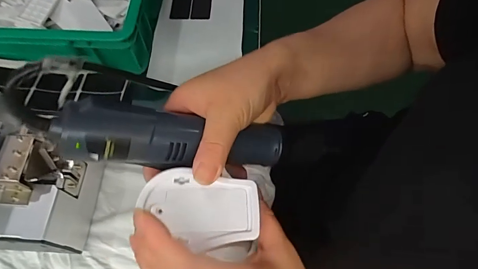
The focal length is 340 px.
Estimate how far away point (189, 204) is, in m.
0.241
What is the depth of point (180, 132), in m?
0.255
